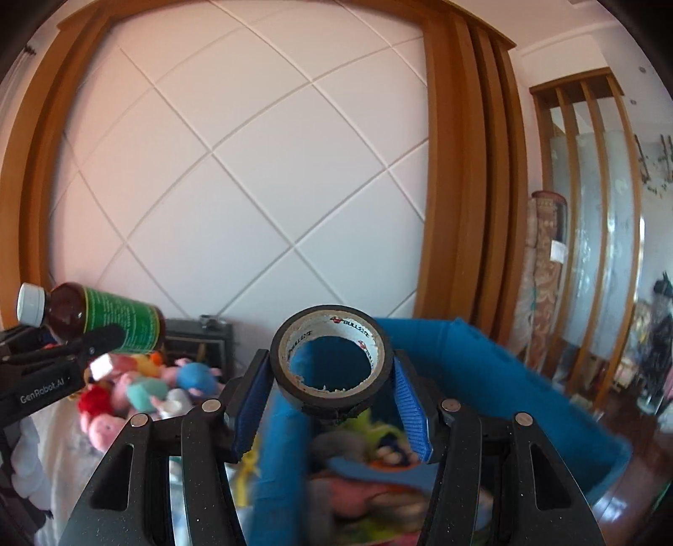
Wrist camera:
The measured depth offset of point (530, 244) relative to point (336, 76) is 7.7 in.
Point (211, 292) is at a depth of 30.3 in.
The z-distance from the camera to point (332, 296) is 33.9 in.
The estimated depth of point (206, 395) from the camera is 21.2 in.
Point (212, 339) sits 26.2 in from the camera.
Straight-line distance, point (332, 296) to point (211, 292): 15.7 in.
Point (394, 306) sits 36.2 in from the camera.
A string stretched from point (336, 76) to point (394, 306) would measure 34.4 in.
